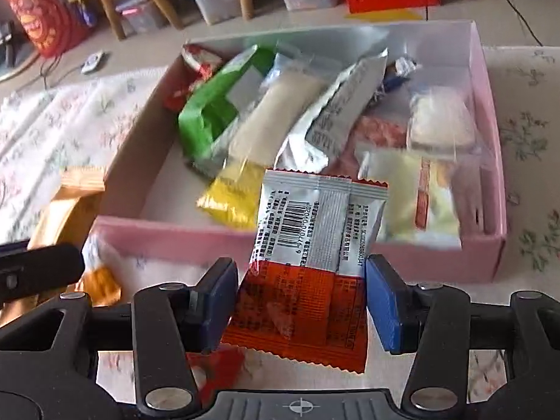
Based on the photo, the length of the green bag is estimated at 10.0 cm.
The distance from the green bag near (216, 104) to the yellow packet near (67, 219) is 15.4 cm.
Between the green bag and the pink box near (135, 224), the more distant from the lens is the green bag.
